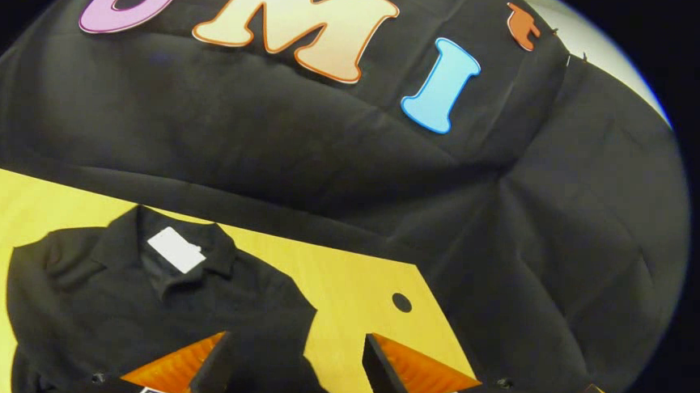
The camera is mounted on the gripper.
- If I'm looking through this camera, how far away is the shirt @ column 152, row 318?
- approx. 19.6 cm
- For this image, determine the depth of the point at column 361, row 105.
- approx. 55.6 cm
- the depth at the small white tag @ column 176, row 250?
- approx. 30.4 cm
- Which one is farther, camera-wise: the point at column 235, row 303 or the point at column 226, row 44?
- the point at column 226, row 44
- Pick the nearer of the point at column 483, row 131 and the point at column 226, row 73.
- the point at column 226, row 73
- Can you tell how far the point at column 498, row 114 is from the camera?
- approx. 66.9 cm
- Tell me the distance between the camera and the point at column 180, row 252.
- approx. 30.4 cm
